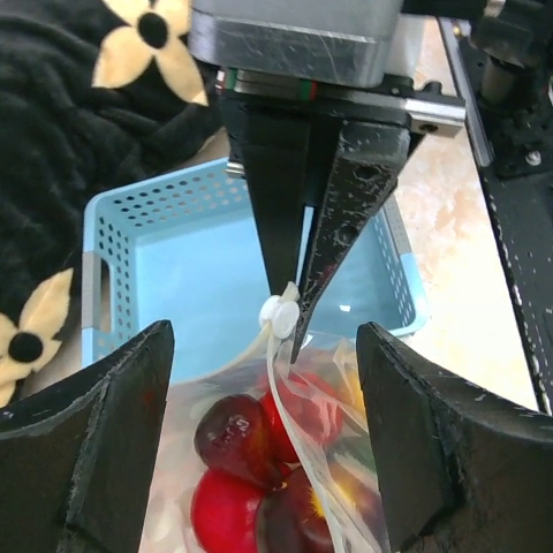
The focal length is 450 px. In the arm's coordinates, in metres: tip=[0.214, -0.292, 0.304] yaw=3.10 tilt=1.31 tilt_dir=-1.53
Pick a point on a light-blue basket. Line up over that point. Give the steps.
Light-blue basket: pixel (173, 236)
Spot straight below the gripper: (366, 425)
Gap right in the image ≈ -0.198 m
Gap up in the image ≈ 0.213 m
Image right, in the arm's axes = (cos(yaw), sin(yaw)) = (cos(3.10), sin(3.10)) = (-0.999, 0.042)
Image up, in the arm's axes = (-sin(yaw), cos(yaw)) = (-0.042, -0.999)
Move = gap right * image right + gap up * image up = -0.198 * (-0.999, 0.042) + 0.213 * (-0.042, -0.999) = (0.189, -0.221) m
Target = tip + move = (0.214, -0.292) + (0.189, -0.221) = (0.403, -0.513) m
Distance to move = sqrt(0.189^2 + (-0.221)^2) = 0.291 m
Lined up to begin with (within 0.02 m)? 0.291 >= 0.02, so no
